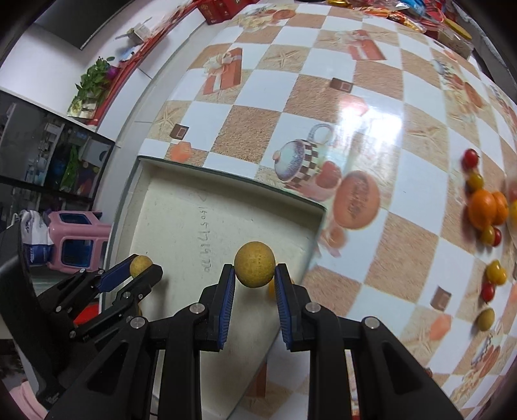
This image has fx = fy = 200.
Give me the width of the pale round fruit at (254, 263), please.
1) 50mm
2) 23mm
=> 2)
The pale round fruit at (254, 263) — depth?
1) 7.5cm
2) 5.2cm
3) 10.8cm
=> 3)
